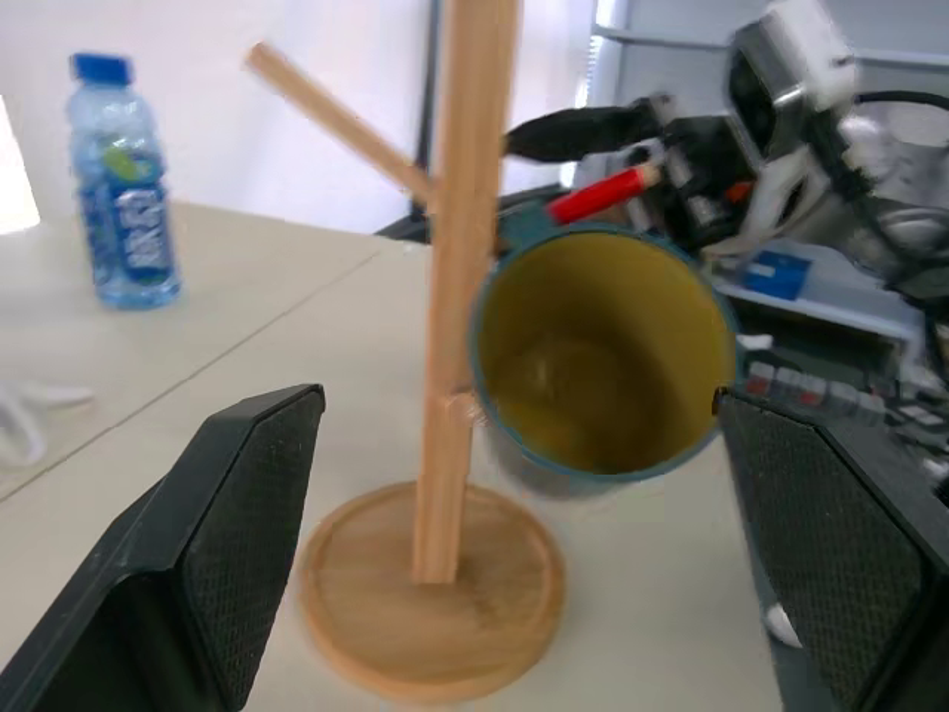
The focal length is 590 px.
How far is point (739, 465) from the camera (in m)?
0.092
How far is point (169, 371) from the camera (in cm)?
41.9
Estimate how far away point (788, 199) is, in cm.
26.9
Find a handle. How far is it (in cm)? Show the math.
Pixel: (633, 181)
Opposite edges: (552, 217), (659, 171)
Span in pixels = sqrt((659 - 552)^2 + (217 - 171)^2) = 116 px
True span: about 4.1 cm
Depth = focal length * true span / span in pixels = 590 * 4.1 / 116 = 20.9 cm
